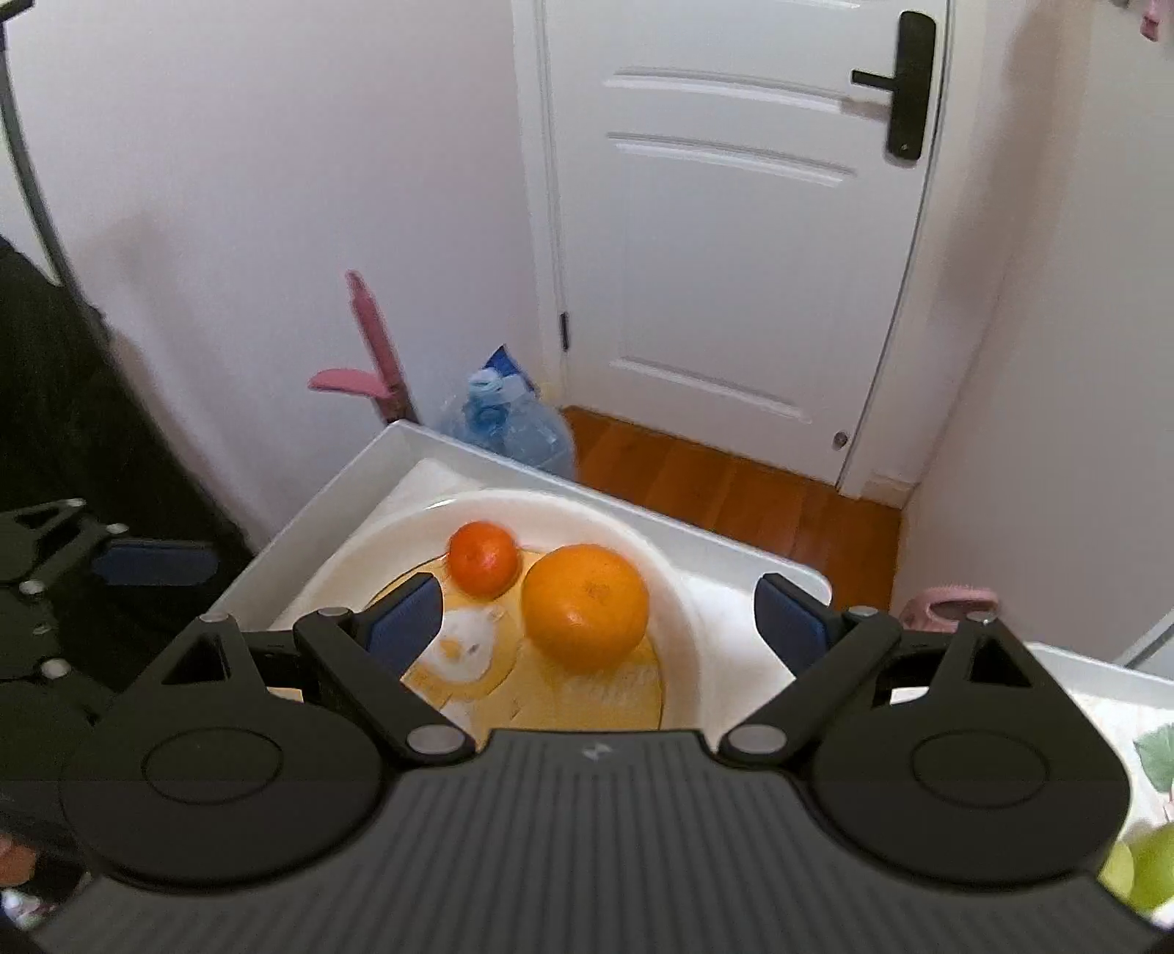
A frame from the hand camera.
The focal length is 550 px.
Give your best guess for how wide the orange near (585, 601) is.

Around 6 cm, I'd say.

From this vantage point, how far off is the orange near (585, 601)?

The orange near (585, 601) sits about 22 cm away.

